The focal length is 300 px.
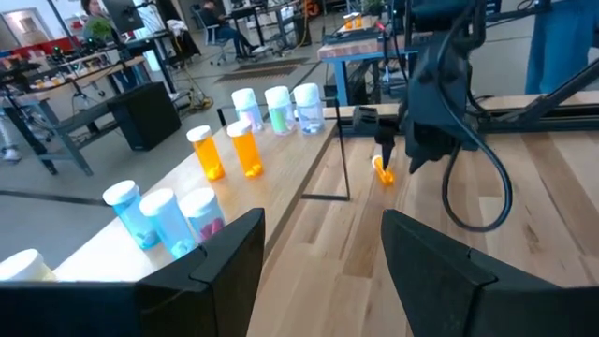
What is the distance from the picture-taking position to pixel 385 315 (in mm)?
334

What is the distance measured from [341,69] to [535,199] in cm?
139.6

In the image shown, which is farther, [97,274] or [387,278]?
[387,278]

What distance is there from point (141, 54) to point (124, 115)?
1.033 meters

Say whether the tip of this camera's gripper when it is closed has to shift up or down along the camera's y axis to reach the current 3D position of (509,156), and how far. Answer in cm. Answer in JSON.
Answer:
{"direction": "up", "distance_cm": 4.4}

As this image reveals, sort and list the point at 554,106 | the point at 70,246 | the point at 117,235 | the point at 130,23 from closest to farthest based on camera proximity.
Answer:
1. the point at 117,235
2. the point at 554,106
3. the point at 70,246
4. the point at 130,23

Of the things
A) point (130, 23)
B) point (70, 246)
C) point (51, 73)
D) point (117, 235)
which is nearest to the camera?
point (117, 235)

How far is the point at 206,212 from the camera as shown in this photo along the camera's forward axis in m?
0.219

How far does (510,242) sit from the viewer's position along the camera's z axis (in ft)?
1.242

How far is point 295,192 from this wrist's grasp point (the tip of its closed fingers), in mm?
203

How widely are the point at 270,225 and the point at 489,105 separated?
0.632 m

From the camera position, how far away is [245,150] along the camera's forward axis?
1.097 ft

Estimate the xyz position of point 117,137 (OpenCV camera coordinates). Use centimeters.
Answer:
(-227.7, -42.0, 372.7)

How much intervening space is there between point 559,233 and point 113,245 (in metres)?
0.513

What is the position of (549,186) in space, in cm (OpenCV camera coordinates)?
(36.9, 2.3, 44.5)

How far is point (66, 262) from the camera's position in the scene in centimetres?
28.9

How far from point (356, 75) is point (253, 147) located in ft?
6.106

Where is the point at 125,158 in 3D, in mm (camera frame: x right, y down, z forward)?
(-1781, -126, 3058)

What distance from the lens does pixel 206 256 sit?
0.225ft

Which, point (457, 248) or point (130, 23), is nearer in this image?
point (457, 248)

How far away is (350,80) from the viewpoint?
1884 millimetres

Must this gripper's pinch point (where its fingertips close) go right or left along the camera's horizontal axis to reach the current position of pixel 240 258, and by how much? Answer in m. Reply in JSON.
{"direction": "left", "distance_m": 0.025}

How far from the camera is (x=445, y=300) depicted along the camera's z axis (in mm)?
70

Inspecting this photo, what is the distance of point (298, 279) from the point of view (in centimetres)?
40.1

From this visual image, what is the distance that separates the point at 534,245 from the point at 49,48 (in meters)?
4.444

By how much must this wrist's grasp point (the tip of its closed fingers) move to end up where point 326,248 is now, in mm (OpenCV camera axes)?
(25, 92, 326)

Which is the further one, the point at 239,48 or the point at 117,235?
the point at 239,48
